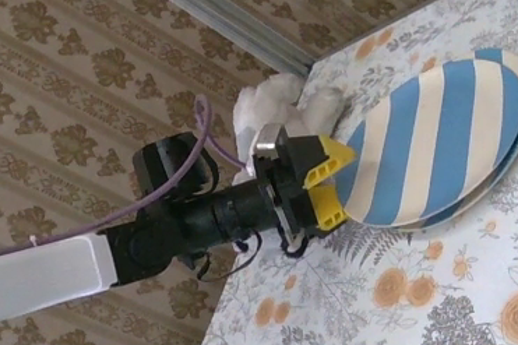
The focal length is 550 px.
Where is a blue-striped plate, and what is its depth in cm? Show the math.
Pixel: (443, 131)
Opposite edges: (346, 212), (512, 74)
Apparent span = sqrt((512 - 346)**2 + (212 - 74)**2) = 216 px
Real span ~ 20.1 cm
Distance = focal length * real span / apparent span = 550 * 20.1 / 216 = 51.2 cm
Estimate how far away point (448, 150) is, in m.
0.52
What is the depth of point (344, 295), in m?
0.57
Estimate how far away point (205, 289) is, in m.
0.91
